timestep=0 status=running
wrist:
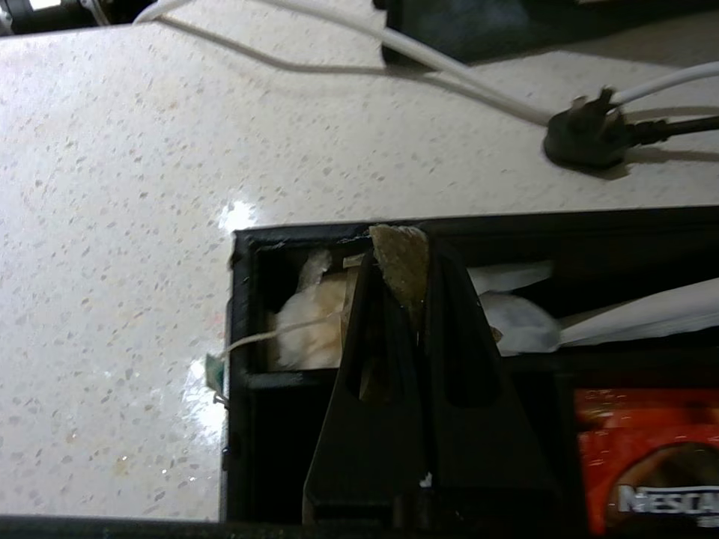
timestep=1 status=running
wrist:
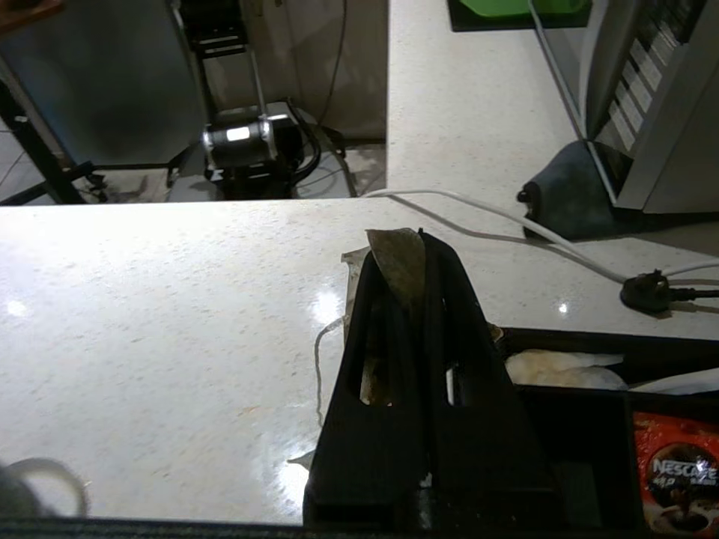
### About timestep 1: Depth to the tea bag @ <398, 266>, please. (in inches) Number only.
4.2

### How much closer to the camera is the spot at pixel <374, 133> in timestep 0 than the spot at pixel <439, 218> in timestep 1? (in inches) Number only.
10.1

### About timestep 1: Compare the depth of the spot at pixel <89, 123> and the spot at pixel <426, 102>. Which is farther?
spot at pixel <89, 123>

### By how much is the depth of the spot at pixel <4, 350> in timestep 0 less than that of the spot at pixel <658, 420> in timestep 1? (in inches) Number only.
3.6

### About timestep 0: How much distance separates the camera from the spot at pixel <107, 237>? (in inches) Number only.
9.1

